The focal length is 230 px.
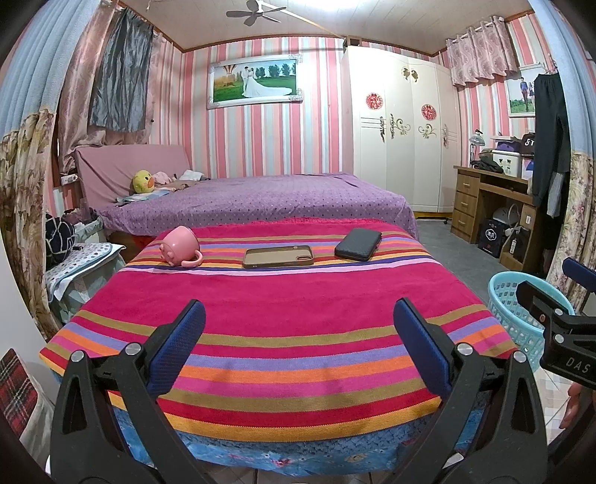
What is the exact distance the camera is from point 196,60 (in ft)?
7.936

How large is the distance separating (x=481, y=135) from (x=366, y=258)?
7.995 feet

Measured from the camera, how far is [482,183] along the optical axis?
1.596m

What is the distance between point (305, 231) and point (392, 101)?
8.237 feet

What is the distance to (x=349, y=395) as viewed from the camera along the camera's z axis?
7.46 inches

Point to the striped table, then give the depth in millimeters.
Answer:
[282,294], 364 millimeters

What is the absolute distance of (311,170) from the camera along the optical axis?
308.5 cm

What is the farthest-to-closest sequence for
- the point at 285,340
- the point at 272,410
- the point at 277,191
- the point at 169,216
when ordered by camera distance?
the point at 277,191, the point at 169,216, the point at 285,340, the point at 272,410

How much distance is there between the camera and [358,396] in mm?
187

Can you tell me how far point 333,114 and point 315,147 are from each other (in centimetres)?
55.6

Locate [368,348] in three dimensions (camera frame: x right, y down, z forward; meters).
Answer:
(0.085, 0.136, 0.249)

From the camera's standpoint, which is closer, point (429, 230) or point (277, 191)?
point (277, 191)

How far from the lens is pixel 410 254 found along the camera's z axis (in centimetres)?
48.1

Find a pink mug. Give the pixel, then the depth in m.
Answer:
[179, 246], 0.442 m

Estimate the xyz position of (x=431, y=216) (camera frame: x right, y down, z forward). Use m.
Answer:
(1.735, -0.262, 2.648)

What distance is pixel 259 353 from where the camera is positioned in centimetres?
24.8

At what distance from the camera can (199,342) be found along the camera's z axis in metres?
0.257

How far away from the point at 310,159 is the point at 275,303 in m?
2.938

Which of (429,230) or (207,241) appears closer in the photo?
(207,241)
